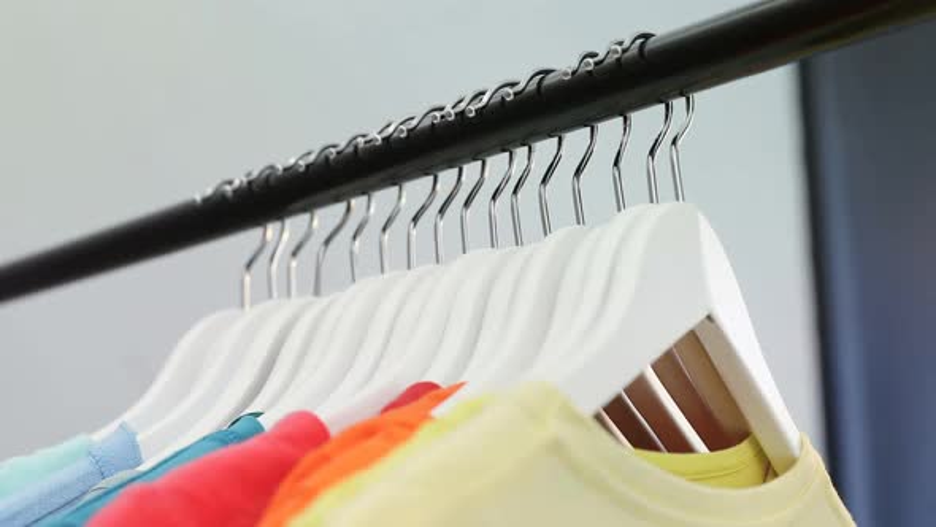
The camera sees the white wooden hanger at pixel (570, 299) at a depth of 851 mm.
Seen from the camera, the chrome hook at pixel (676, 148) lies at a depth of 940 mm.
